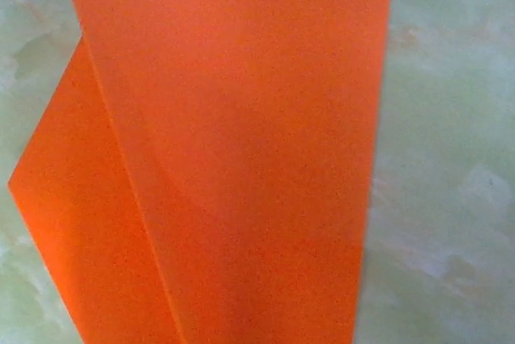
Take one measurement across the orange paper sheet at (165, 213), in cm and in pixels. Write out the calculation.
Real size: about 9.6 cm
Edge pixels: (14, 196), (362, 235)
Size in pixels = sqrt((362 - 14)^2 + (235 - 196)^2) = 350 px
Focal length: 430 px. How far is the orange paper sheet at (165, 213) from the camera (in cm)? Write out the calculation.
Distance from the camera = focal length * real size / size in pixels = 430 * 9.6 / 350 = 11.8 cm
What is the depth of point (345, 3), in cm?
14.2
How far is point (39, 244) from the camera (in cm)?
11.5
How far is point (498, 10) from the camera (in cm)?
14.2
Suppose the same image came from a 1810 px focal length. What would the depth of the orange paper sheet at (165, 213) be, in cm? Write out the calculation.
Distance from the camera = focal length * real size / size in pixels = 1810 * 9.6 / 350 = 49.6 cm
